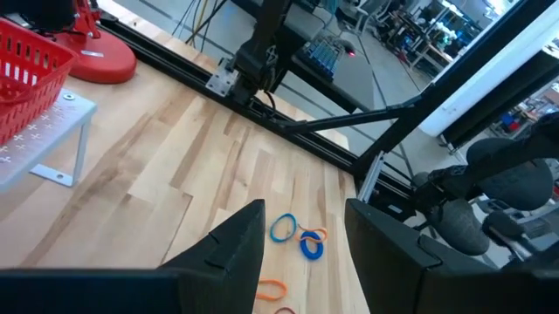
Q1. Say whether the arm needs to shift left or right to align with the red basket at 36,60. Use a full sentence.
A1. Relative to my fingers, the red basket at 36,60 is on my left.

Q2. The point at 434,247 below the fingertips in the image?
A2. Yes.

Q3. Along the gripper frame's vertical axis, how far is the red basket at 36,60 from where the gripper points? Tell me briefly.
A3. Move 2.1in up.

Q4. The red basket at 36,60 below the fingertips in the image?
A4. No.

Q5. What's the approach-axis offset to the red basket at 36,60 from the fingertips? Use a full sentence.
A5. The forward distance from the fingertips along the approach axis to the red basket at 36,60 is 6.7in.

